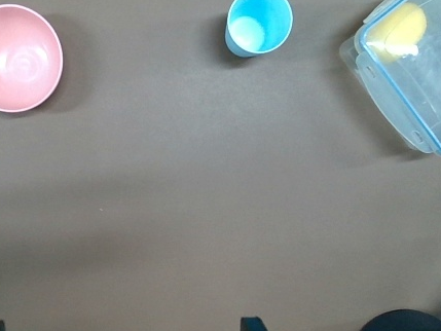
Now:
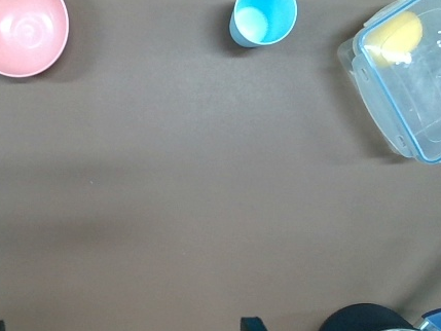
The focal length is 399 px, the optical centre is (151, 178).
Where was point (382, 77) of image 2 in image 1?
[390, 73]
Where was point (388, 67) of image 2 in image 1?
[394, 61]
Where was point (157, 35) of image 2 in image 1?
[153, 55]
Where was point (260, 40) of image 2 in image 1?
[258, 49]
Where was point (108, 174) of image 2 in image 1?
[117, 200]
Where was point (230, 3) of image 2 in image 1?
[224, 15]
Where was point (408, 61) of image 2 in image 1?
[415, 53]
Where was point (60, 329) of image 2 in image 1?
out of view
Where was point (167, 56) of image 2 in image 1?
[164, 74]
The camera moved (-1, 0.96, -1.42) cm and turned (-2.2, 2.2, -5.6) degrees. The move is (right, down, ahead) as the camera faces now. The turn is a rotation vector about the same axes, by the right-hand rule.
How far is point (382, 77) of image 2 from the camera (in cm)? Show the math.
In image 1: (390, 73)
Lens distortion: small
With the camera's turn undone = (390, 73) rotated by (2.2, -2.2, 5.6) degrees = (381, 82)
Parallax in y = 82 - 77 = 5 px, too small to triangulate
Depth ≈ 50.8 cm
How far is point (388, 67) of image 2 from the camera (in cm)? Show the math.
In image 1: (394, 61)
Lens distortion: small
With the camera's turn undone = (394, 61) rotated by (2.2, -2.2, 5.6) degrees = (387, 70)
Parallax in y = 70 - 67 = 3 px, too small to triangulate
Depth ≈ 50.3 cm
